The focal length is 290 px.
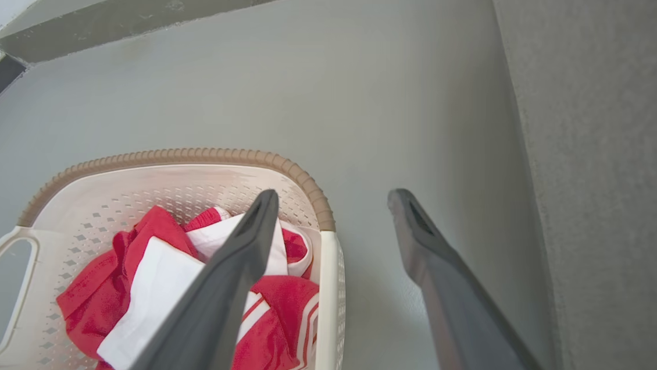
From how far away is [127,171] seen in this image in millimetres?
263

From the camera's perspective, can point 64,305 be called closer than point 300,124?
Yes

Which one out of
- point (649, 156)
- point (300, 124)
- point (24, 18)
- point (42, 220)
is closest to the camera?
point (649, 156)

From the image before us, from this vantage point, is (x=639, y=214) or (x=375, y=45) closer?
(x=639, y=214)

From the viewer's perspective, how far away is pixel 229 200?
28.1 centimetres

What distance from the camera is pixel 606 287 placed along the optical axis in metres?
0.12

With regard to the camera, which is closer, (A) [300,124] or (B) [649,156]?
(B) [649,156]

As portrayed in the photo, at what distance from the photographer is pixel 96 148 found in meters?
0.47

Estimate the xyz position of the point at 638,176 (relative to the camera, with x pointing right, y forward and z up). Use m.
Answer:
(0.117, 0.103, 0.003)

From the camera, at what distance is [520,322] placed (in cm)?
24.8

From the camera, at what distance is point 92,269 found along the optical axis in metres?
0.28

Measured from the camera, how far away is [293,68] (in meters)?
0.42

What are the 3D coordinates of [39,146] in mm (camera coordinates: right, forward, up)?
(-556, 520, 74)

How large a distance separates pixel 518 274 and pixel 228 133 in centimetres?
38.6

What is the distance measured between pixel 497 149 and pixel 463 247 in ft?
0.38

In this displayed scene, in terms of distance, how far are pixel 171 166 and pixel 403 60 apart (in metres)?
0.31

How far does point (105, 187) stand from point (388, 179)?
0.973 ft

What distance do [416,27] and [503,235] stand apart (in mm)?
298

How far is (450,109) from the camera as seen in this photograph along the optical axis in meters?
0.34

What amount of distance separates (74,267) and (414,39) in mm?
482

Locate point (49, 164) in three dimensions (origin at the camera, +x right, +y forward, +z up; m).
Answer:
(-0.504, 0.492, 0.037)

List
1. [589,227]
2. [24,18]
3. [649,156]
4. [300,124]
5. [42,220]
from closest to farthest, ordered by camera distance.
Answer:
[649,156], [589,227], [42,220], [300,124], [24,18]

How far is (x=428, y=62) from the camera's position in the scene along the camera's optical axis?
368mm
